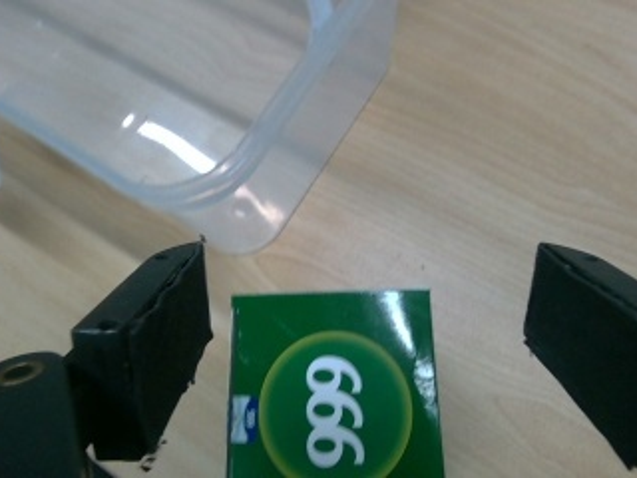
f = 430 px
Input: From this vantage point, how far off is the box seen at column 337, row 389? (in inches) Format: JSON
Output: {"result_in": 6}
